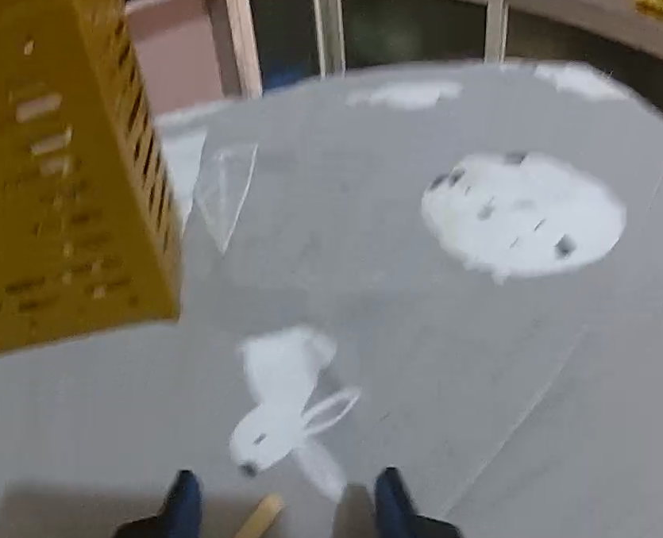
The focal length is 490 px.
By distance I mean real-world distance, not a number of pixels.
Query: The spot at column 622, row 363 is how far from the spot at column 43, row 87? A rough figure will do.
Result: 22 centimeters
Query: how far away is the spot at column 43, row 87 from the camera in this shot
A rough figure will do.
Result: 12 centimeters
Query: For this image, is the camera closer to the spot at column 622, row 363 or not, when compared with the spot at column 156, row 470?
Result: No
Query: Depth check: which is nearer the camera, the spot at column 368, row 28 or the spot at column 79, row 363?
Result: The spot at column 79, row 363
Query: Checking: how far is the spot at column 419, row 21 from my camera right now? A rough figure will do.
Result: 116 centimeters
